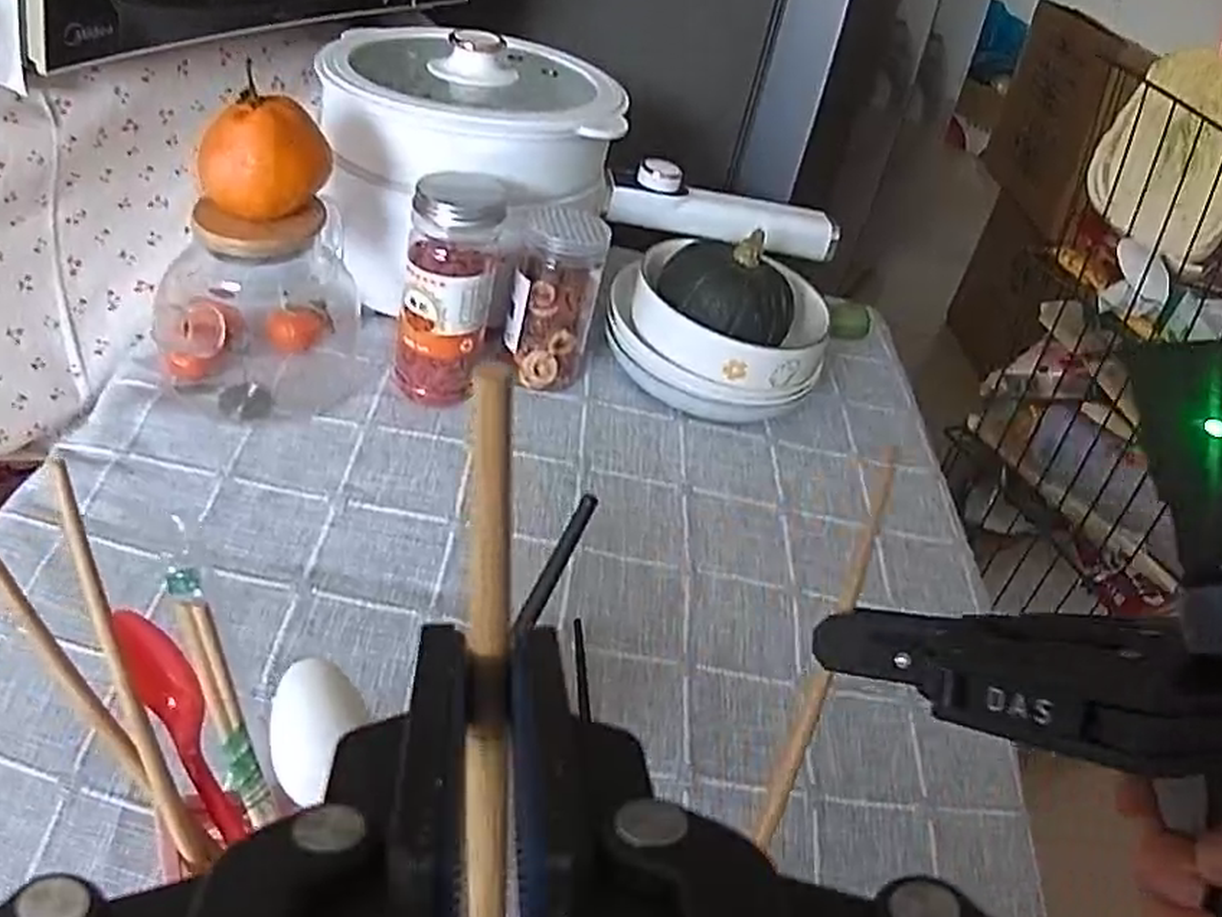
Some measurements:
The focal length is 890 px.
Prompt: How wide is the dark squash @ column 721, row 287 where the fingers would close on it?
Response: Somewhere near 0.094 m.

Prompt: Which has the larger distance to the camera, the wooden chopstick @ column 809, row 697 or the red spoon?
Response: The wooden chopstick is the more distant one.

